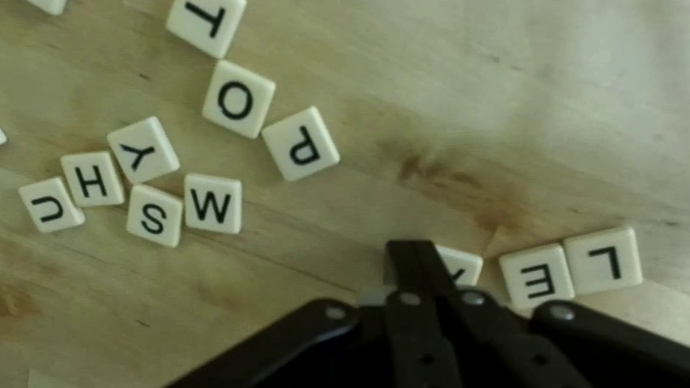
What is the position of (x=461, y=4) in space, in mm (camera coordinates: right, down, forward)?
(31, -50, 148)

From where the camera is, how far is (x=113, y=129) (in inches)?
6.90

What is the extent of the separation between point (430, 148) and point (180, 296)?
0.351ft

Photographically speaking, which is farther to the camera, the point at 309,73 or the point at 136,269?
the point at 136,269

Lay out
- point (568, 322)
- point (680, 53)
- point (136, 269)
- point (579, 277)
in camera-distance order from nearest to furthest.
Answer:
1. point (568, 322)
2. point (680, 53)
3. point (579, 277)
4. point (136, 269)

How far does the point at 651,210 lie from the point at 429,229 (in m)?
0.06

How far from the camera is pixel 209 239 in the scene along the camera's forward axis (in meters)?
0.19

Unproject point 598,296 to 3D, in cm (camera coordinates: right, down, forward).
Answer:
(8.0, 3.3, 17.3)

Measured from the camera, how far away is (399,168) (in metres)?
0.17

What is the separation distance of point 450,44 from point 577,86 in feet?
0.12

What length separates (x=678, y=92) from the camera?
0.15 metres

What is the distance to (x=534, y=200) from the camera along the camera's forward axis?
0.17 metres

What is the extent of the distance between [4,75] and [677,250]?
0.22 meters

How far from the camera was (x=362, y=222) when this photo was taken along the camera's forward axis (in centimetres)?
17.5

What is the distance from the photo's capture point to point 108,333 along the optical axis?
210 millimetres

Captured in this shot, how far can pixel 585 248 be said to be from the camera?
165mm

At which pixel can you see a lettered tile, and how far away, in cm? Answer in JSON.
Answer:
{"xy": [461, 259], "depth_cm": 17.3}

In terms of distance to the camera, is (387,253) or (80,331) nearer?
(387,253)
